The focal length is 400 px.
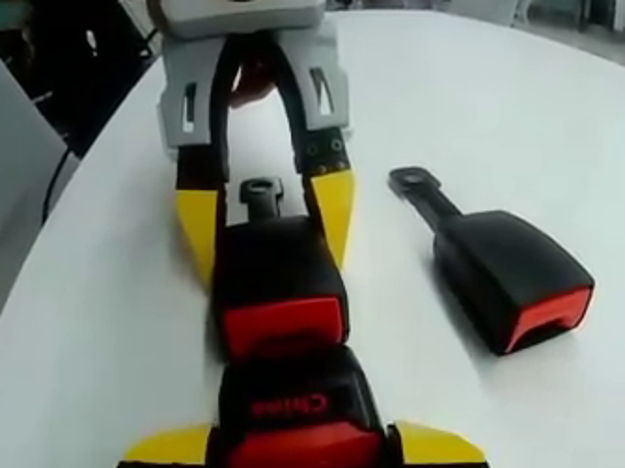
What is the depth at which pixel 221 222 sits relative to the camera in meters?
0.192

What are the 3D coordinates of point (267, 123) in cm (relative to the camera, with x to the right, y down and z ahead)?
(-4.4, -11.1, 38.5)

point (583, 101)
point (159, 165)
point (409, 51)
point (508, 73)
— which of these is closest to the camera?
point (159, 165)

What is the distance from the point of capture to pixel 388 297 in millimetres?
182

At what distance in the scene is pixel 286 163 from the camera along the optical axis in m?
0.305

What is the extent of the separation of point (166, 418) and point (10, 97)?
330 millimetres

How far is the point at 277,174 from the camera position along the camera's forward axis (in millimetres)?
290

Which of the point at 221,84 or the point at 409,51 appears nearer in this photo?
the point at 221,84

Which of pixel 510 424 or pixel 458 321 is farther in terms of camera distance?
pixel 458 321

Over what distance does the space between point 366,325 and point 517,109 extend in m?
0.360

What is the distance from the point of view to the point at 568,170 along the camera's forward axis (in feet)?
0.898

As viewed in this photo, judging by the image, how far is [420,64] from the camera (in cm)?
57.4

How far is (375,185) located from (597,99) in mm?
461

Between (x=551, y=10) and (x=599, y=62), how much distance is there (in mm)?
5354

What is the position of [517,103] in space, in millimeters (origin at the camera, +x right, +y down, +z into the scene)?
(248, -160, 412)

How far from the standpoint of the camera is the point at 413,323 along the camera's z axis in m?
0.168

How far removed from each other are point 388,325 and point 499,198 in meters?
0.136

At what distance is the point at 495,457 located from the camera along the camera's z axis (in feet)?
0.369

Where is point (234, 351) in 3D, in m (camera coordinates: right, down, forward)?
(-0.029, 0.044, 0.140)

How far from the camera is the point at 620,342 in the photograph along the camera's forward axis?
5.56 inches

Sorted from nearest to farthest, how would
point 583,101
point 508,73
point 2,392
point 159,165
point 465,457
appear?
point 465,457
point 2,392
point 159,165
point 583,101
point 508,73

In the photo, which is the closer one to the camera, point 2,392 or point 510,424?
point 510,424

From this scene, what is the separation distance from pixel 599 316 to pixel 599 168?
0.190 m
